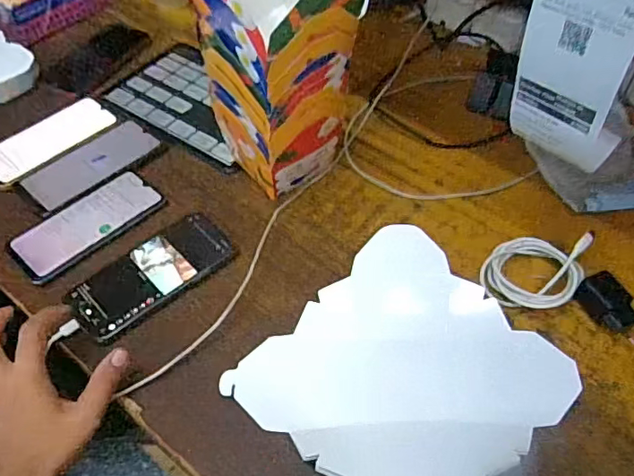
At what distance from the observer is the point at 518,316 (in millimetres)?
518

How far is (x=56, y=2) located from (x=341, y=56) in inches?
22.21

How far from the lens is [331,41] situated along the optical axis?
481 mm

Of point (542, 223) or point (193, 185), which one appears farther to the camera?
point (193, 185)

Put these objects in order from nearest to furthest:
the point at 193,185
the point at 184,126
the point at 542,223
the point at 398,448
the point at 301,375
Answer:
the point at 398,448 < the point at 301,375 < the point at 542,223 < the point at 193,185 < the point at 184,126

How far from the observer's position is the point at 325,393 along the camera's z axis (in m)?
0.484

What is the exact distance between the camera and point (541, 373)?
0.469 m

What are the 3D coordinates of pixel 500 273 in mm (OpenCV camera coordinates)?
(190, 39, 534)

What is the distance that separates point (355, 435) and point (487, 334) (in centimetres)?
16.2

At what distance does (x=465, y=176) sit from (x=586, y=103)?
0.241m

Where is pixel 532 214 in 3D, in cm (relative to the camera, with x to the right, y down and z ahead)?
(24.7, -2.4, 59.8)

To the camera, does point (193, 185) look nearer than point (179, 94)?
Yes

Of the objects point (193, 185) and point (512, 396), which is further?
point (193, 185)

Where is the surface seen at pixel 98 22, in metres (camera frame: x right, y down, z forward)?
(-0.326, -0.316, 0.867)

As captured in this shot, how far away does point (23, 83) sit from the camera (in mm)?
767

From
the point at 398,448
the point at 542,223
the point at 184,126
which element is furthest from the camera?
the point at 184,126

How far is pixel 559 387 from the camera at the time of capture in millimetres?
458

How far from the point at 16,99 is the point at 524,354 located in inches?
28.70

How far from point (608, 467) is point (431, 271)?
0.234 meters

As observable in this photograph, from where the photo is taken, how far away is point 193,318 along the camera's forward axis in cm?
52.6

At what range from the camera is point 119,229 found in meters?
0.603

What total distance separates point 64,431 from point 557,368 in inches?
17.10

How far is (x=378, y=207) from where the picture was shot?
0.620m
